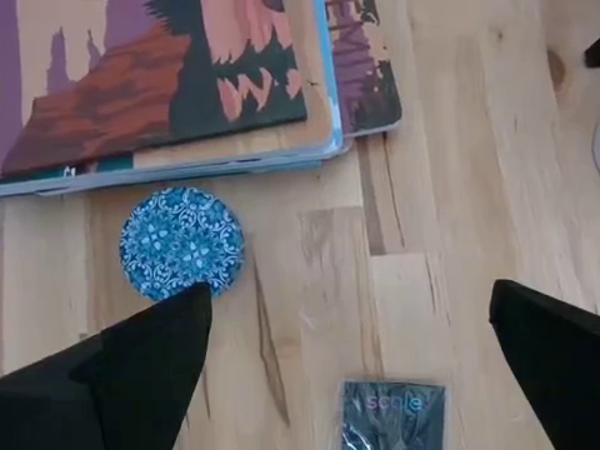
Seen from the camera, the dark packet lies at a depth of 22.6 cm.
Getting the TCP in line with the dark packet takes 3.4 cm right and 12.4 cm down.
